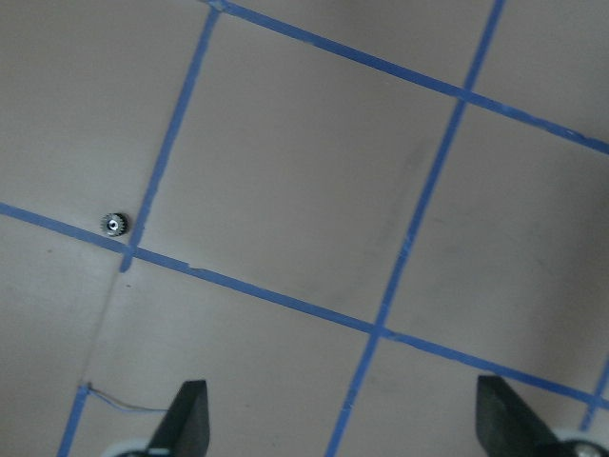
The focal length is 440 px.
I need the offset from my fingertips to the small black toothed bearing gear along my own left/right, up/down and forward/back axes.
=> left by 18.9 cm, up by 3.4 cm and forward by 25.4 cm
